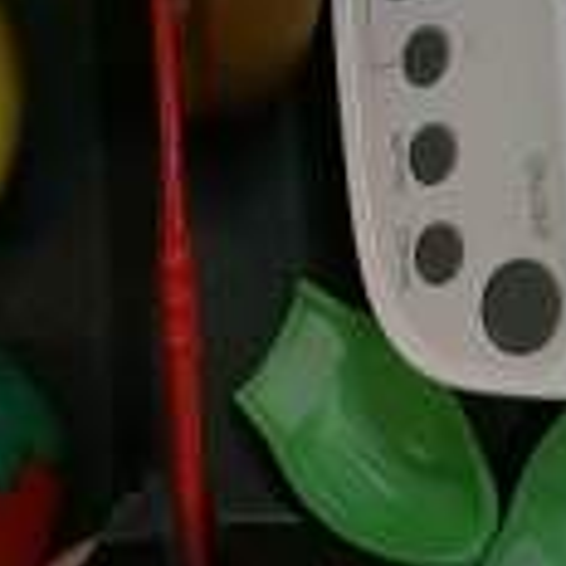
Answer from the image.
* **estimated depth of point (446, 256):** 5.8 inches
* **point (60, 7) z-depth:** 7.1 inches
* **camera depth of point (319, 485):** 6.1 inches
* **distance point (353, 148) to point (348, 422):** 1.6 inches
